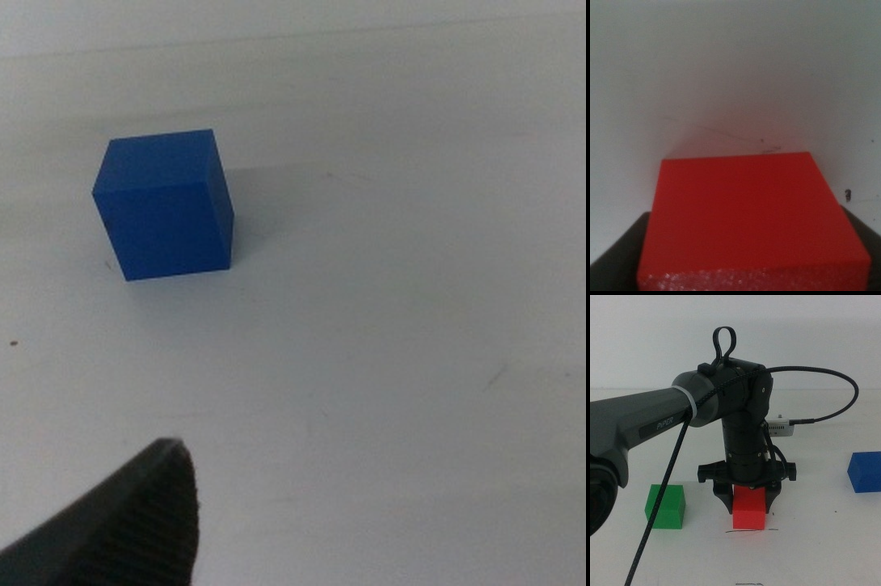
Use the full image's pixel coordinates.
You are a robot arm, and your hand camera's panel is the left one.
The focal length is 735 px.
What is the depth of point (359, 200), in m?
0.410
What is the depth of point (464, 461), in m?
0.274
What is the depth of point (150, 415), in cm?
30.0
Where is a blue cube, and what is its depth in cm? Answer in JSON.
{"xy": [165, 205], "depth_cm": 34.2}
